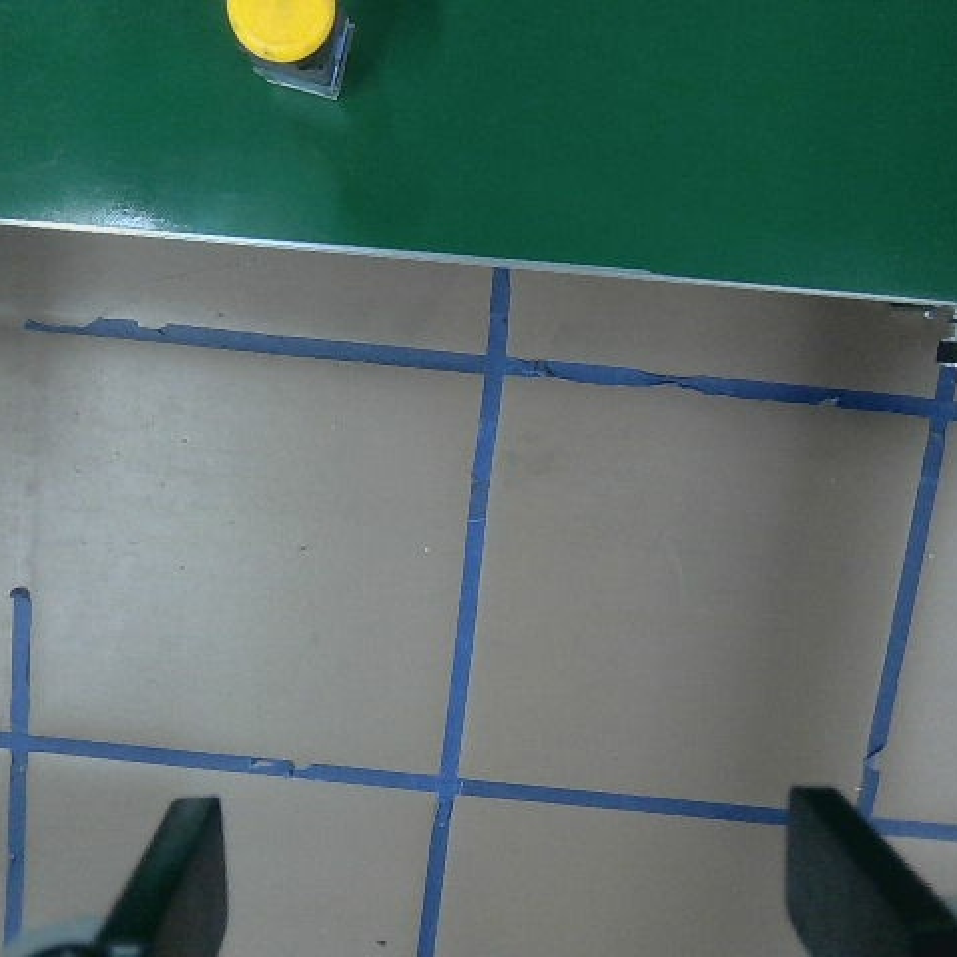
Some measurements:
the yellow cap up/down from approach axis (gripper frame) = Up 207 mm.
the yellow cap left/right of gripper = Left.
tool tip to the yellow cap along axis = 219 mm.
